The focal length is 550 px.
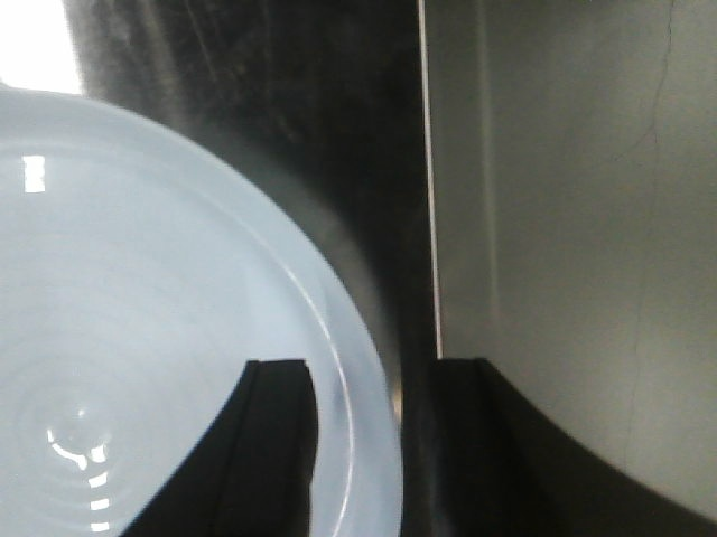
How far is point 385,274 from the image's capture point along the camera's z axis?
0.15 m

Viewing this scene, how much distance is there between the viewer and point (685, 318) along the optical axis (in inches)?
33.46

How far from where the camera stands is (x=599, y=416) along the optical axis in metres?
0.88

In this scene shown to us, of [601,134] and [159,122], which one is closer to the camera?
[159,122]

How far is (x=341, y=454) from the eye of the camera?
0.15 metres

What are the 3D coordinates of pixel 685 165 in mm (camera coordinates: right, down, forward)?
(477, -124, 822)

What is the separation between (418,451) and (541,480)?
3.41 inches

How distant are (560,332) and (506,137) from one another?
316 millimetres

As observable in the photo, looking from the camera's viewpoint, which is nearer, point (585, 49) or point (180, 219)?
point (180, 219)

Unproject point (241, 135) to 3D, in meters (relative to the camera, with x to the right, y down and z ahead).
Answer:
(-0.030, -0.029, 0.141)

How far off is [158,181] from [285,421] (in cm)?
8.0

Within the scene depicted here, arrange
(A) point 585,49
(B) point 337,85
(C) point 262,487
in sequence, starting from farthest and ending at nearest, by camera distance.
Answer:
(A) point 585,49
(B) point 337,85
(C) point 262,487

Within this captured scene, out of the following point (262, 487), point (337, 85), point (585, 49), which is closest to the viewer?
point (262, 487)

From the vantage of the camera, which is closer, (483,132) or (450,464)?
(450,464)

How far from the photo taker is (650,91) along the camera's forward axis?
2.651 ft

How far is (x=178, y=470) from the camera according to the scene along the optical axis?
8.1cm

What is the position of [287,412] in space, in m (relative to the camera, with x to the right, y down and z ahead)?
(-0.012, 0.027, 0.091)

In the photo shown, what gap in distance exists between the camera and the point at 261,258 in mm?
147

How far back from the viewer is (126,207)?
14.6 cm

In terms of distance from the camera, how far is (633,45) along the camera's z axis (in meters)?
0.81

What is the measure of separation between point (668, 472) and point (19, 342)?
100.6 centimetres

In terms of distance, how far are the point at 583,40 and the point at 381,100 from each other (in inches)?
31.11

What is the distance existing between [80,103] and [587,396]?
2.930ft
